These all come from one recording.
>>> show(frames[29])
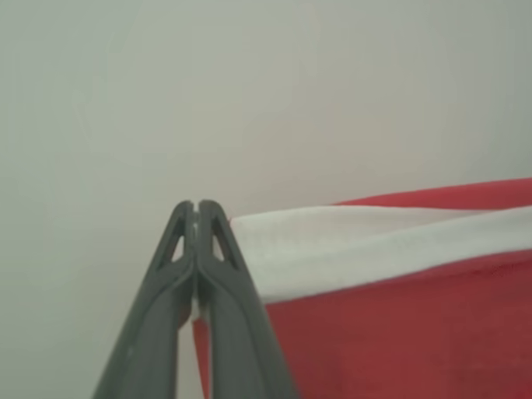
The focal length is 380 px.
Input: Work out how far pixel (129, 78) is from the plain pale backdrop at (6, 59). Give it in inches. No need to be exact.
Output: 3 inches
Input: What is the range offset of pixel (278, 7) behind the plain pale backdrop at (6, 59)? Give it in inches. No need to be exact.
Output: 3 inches
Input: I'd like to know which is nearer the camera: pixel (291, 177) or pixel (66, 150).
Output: pixel (66, 150)
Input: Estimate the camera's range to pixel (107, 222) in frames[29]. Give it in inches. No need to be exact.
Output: 9 inches
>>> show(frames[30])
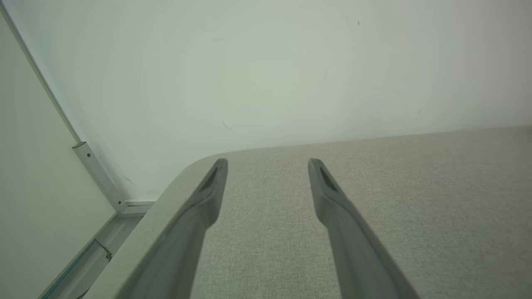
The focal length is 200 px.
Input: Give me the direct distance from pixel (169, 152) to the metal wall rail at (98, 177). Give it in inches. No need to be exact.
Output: 10 inches
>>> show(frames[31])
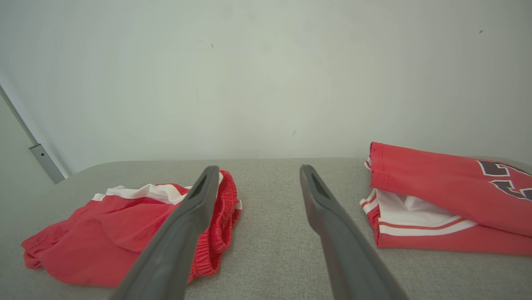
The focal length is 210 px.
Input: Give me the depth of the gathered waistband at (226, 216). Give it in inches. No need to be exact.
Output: 9 inches
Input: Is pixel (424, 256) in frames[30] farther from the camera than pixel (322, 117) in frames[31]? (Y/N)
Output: N
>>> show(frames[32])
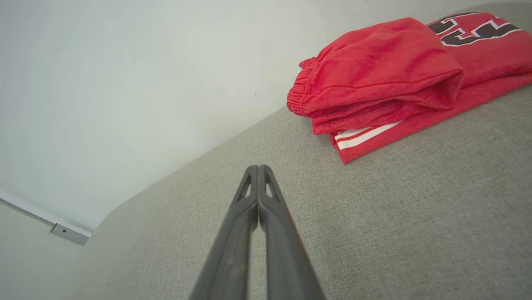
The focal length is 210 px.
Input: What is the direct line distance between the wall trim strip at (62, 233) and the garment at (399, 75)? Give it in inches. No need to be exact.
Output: 50 inches
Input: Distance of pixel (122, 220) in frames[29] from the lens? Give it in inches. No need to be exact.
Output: 9 inches
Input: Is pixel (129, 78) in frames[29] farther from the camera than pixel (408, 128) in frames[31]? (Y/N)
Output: N
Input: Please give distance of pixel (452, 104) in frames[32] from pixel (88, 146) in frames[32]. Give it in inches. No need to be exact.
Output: 33 inches
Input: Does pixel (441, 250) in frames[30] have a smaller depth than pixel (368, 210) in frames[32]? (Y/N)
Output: N
